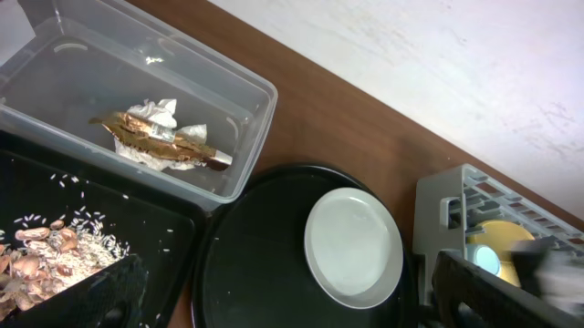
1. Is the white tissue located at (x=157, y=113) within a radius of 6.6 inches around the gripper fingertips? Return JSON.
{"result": false}
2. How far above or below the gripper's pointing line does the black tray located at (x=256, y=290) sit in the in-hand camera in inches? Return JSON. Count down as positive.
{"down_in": 10.4}
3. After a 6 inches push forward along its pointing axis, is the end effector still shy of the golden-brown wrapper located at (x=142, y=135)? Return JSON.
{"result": true}
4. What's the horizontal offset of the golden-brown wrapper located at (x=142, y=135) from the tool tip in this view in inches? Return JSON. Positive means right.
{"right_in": -7.3}
